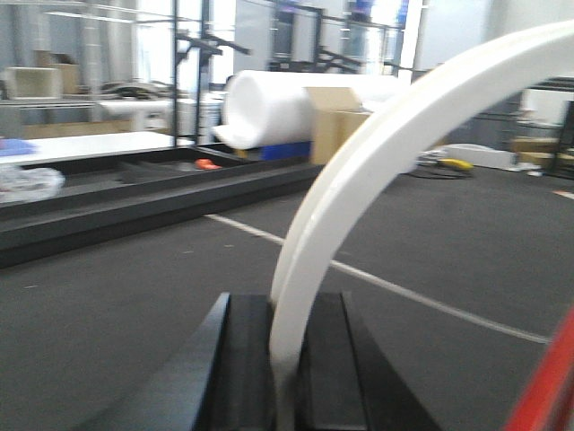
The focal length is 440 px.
Which is farther from the spot the photo was taken from, the PVC pipe near (360, 152) or the black trough near (134, 189)? Answer: The black trough
Need the closer of the white foam roll near (278, 109) and the point at (419, 382) to the camera. Answer: The point at (419, 382)
Estimate depth: the point at (152, 347). Answer: About 0.687 m
How far do you reckon the point at (437, 385) is from the PVC pipe near (360, 152)? Answer: About 0.640 m
I want the one farther from the camera, the point at (437, 385) or the point at (530, 283). Answer: The point at (530, 283)
